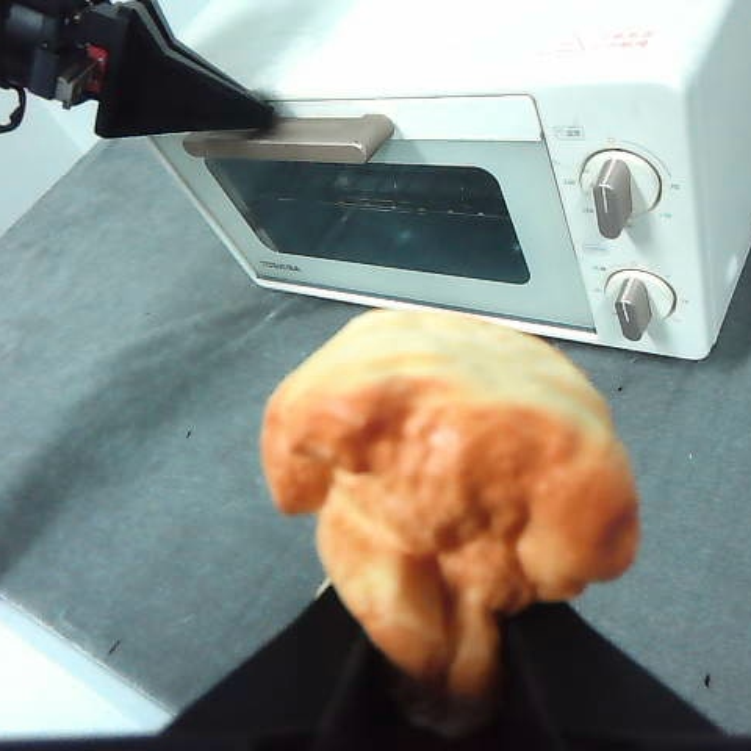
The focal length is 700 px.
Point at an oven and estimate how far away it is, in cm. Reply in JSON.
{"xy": [704, 155], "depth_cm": 30.5}
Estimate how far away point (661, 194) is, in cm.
31.3
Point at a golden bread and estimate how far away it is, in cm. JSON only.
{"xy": [446, 484], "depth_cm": 7.9}
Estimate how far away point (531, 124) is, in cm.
31.5
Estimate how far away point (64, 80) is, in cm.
35.0
